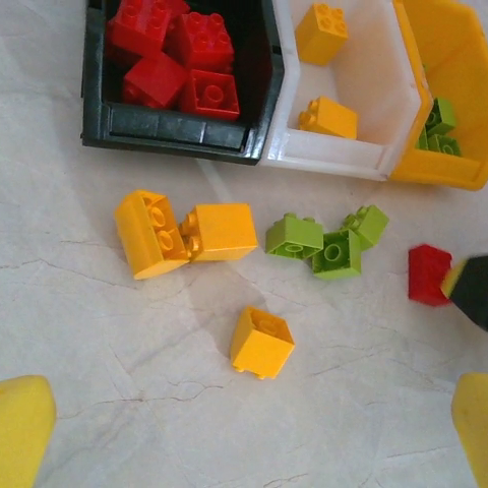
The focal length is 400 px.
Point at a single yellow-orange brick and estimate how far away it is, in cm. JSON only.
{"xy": [262, 343], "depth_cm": 25.2}
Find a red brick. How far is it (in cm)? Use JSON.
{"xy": [429, 275], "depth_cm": 33.8}
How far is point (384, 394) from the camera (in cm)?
30.6
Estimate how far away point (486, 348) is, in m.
0.37
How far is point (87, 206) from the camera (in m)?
0.26
